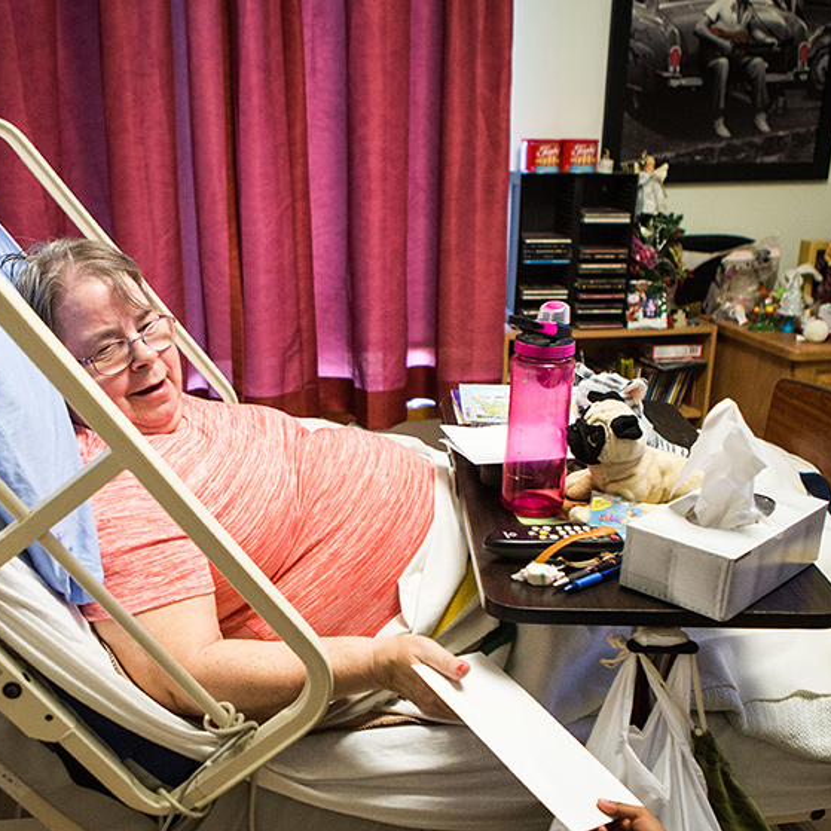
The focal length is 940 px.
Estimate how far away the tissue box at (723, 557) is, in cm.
109.7
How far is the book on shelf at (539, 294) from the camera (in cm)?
294.1
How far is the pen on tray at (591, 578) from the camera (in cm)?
114.2
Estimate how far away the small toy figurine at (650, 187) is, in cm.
295.7
